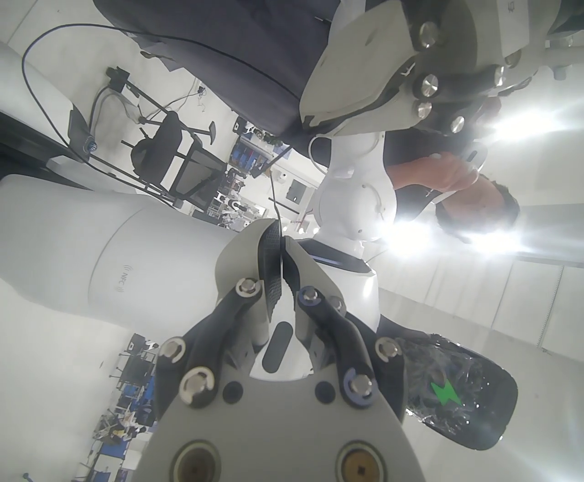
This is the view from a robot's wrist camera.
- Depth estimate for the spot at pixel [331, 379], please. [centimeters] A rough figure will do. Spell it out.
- Six centimetres
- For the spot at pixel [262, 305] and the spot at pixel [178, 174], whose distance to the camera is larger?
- The spot at pixel [178, 174]
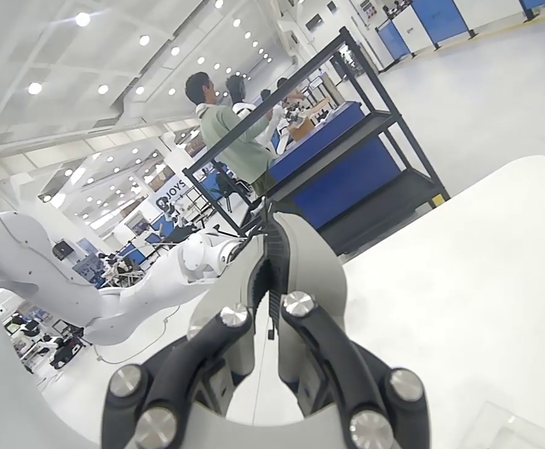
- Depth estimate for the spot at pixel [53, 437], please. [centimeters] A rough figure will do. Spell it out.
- Thirty-three centimetres
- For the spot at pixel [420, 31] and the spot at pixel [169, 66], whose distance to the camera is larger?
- The spot at pixel [169, 66]
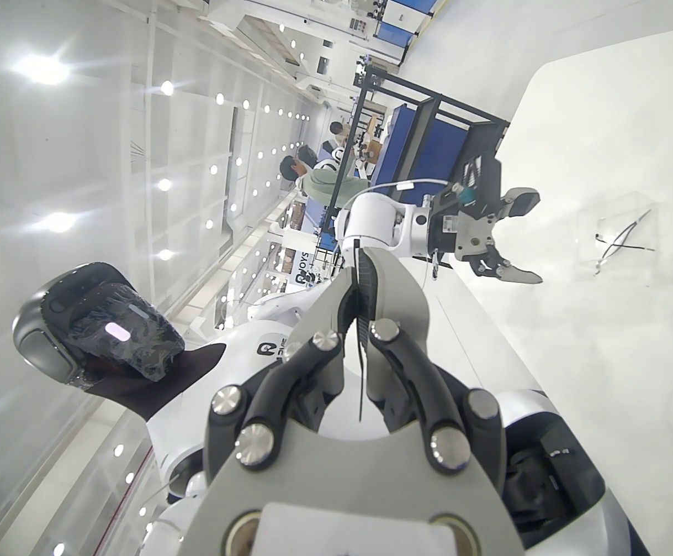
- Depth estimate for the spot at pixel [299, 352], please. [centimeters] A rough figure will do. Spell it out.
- Eight centimetres
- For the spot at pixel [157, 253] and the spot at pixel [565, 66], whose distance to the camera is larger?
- The spot at pixel [157, 253]
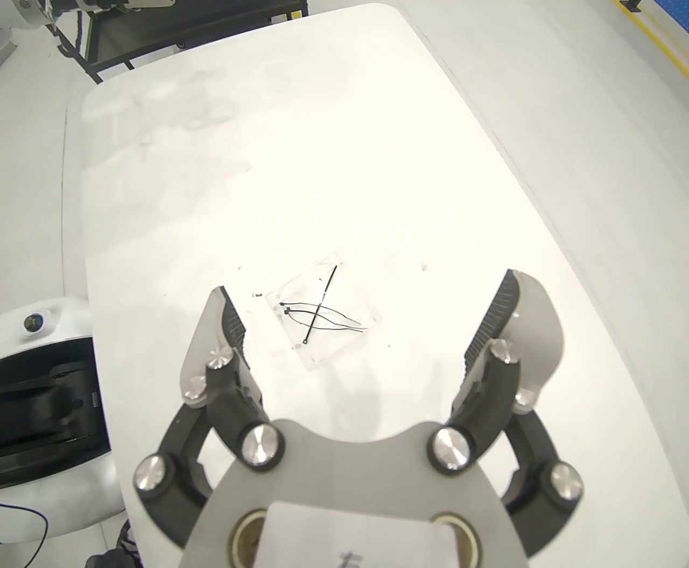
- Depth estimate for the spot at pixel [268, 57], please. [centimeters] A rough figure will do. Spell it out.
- Forty-one centimetres
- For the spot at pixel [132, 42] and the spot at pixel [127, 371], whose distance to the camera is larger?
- The spot at pixel [132, 42]
